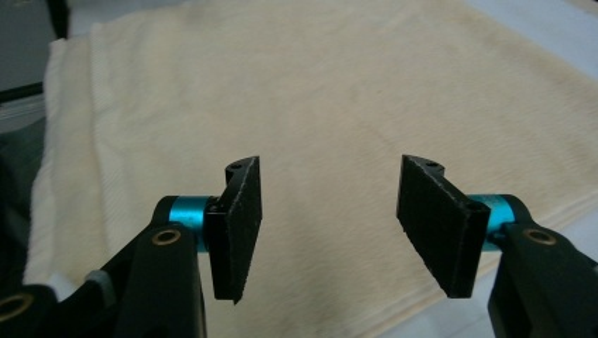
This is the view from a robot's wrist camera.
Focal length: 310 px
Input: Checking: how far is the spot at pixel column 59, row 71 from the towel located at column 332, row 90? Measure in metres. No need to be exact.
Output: 0.25
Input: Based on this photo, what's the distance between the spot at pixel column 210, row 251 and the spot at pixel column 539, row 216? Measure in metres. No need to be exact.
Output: 0.20
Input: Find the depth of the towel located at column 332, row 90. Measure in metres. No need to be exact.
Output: 0.25
